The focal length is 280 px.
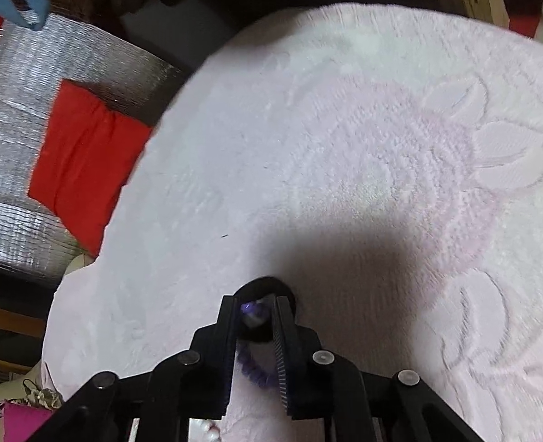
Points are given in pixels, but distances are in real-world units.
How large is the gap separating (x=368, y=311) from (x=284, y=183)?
0.108 m

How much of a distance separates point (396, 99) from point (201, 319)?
0.726 feet

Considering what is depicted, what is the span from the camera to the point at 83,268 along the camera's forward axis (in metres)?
0.622

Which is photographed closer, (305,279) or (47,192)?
(305,279)

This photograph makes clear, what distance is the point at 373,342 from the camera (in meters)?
0.125

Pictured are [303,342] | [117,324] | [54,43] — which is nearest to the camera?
[303,342]

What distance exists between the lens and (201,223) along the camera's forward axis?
0.847 feet

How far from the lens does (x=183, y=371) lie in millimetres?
68

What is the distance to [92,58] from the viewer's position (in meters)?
0.603

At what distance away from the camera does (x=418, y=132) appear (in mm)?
142

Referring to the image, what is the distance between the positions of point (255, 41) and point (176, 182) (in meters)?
0.215

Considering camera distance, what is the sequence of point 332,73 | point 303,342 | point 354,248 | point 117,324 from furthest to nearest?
point 117,324, point 332,73, point 354,248, point 303,342

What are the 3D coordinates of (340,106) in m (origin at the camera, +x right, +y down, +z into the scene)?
(0.051, -0.083, 0.186)

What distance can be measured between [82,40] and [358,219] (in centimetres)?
89.6

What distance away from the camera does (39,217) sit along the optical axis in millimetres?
770

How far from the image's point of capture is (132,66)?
2.268 ft

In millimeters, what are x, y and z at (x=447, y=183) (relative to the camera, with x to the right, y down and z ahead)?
(92, -20, 123)

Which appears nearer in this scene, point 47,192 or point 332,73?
point 332,73

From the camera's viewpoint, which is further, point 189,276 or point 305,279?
point 189,276

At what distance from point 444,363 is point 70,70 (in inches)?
38.64

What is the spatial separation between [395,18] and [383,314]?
0.230 m

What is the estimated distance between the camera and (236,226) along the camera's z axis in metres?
0.223

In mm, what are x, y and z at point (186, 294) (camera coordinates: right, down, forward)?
(-78, 68, 242)
